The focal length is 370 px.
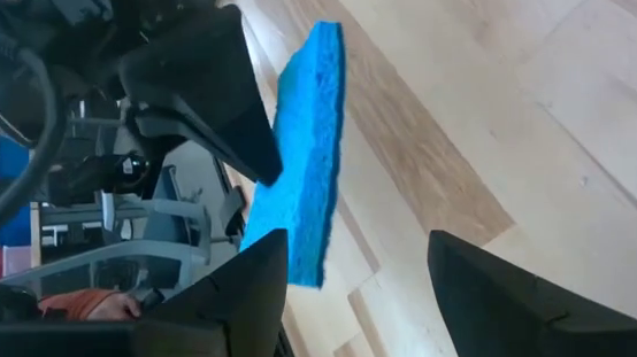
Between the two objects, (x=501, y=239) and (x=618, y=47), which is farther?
(x=501, y=239)

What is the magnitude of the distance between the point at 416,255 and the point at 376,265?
36mm

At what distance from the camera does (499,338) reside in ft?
0.226

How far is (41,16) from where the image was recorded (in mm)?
173

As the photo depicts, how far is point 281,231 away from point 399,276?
148 mm

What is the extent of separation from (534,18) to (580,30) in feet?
0.069

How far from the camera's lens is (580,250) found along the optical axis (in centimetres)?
15.3

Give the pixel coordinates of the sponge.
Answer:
(308,145)

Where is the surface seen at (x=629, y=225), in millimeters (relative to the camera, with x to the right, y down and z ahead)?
(120, 18, 140)

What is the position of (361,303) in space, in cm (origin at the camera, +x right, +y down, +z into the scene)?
(3.0, 8.8, 25.8)

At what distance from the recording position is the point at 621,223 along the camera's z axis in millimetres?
142

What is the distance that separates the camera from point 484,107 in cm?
18.5

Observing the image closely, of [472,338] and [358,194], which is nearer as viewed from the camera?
[472,338]

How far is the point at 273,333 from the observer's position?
87mm

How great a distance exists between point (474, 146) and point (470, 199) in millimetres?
27

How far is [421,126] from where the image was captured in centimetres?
21.7

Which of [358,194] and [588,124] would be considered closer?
[588,124]

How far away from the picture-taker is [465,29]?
0.635ft
